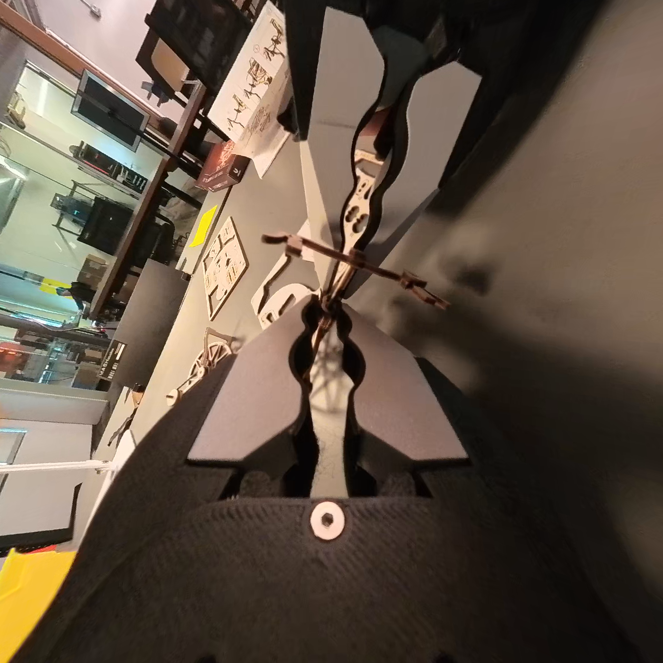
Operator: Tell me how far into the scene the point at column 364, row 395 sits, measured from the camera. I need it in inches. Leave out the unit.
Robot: 3.2
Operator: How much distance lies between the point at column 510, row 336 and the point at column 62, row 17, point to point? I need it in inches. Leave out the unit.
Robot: 308.0
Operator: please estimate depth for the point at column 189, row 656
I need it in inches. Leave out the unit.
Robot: 1.4
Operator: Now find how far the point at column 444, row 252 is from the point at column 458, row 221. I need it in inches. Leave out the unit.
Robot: 0.7
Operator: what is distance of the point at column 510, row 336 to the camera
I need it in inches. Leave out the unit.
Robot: 4.4
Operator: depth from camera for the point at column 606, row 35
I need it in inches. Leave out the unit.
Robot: 4.8
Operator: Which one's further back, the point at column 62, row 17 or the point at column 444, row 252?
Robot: point at column 62, row 17
